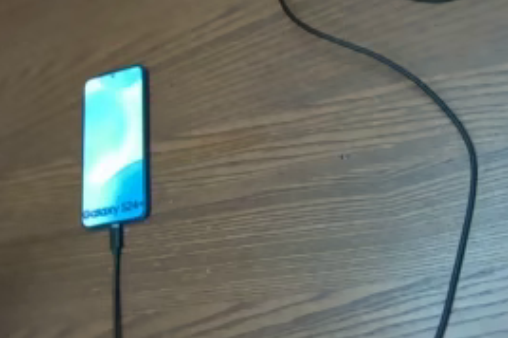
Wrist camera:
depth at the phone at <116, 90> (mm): 626
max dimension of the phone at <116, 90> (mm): 157
